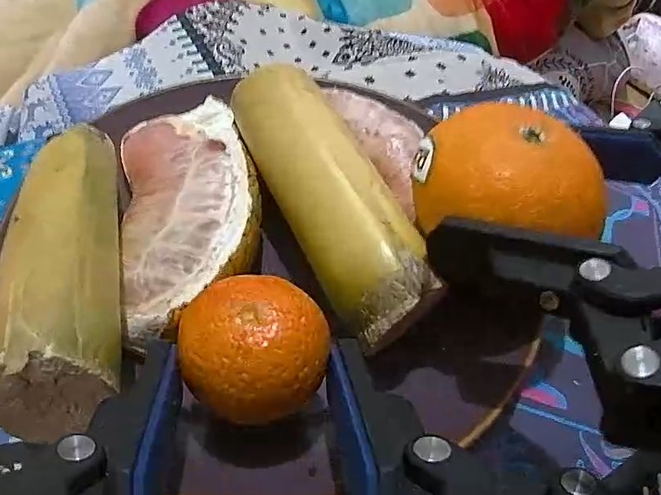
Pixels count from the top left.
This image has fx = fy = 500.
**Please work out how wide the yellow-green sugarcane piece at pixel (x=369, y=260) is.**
around 1.3 in

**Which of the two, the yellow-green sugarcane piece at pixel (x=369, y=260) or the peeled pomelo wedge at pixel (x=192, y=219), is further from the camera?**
the peeled pomelo wedge

